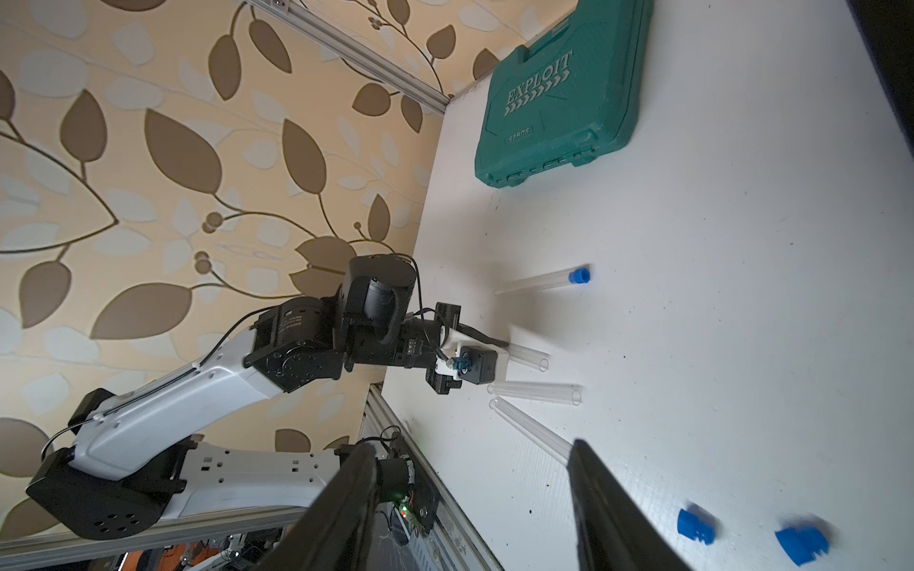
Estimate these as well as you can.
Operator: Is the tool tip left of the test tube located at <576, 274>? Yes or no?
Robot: yes
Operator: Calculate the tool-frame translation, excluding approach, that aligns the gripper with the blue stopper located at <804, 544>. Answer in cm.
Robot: Shift 20.2 centimeters right and 13.0 centimeters down.
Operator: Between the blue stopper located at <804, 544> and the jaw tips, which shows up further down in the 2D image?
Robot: The blue stopper located at <804, 544> is further down in the 2D image.
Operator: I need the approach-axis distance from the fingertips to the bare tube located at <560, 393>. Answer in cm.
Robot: About 20.6 centimeters along the axis.
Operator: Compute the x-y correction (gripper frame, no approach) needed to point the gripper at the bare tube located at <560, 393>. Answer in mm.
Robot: The gripper should go 105 millimeters right and 179 millimeters down.
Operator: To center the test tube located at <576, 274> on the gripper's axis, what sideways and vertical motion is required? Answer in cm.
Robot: Shift 12.2 centimeters right and 6.8 centimeters down.
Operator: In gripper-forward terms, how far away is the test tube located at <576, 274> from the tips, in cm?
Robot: Approximately 26.3 centimeters.
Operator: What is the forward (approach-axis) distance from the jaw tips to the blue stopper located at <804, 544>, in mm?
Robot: 44 millimeters ahead.
